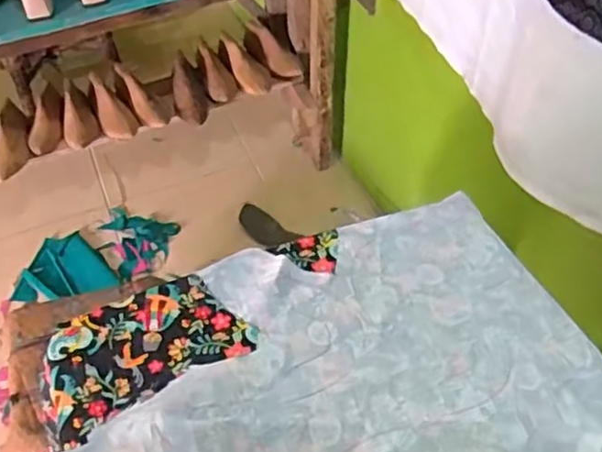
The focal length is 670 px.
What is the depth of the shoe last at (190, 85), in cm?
159.9
